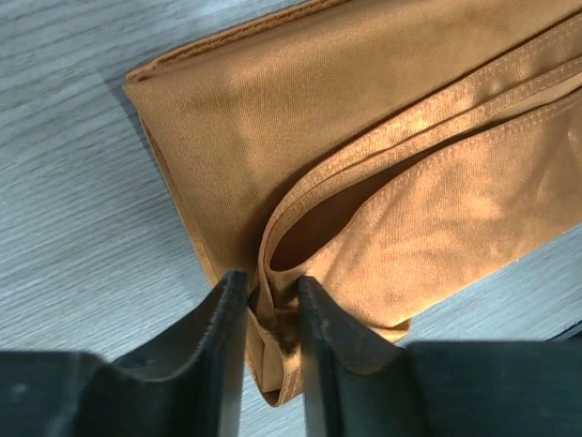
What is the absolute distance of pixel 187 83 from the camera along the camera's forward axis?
12.0 centimetres

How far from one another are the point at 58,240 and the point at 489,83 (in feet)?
0.558

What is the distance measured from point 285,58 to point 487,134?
10.1cm

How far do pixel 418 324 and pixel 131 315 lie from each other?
0.161m

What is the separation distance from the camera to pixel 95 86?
0.120m

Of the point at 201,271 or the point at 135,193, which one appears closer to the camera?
the point at 135,193

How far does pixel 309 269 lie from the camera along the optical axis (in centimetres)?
16.2

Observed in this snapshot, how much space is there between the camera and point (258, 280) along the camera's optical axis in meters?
0.155

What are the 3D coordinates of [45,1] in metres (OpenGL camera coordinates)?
(-0.063, 0.056, -0.107)

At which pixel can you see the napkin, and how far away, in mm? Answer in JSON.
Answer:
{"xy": [365, 163], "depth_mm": 162}

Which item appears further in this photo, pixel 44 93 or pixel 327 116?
pixel 327 116

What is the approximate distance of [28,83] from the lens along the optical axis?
0.372 feet

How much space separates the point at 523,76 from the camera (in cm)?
17.6

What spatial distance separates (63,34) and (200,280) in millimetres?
96

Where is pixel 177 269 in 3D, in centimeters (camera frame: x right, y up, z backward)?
(-4.4, -2.0, -16.0)

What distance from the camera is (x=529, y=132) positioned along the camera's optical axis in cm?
18.9

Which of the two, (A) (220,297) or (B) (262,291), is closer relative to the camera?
(A) (220,297)

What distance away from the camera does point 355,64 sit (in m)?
0.137
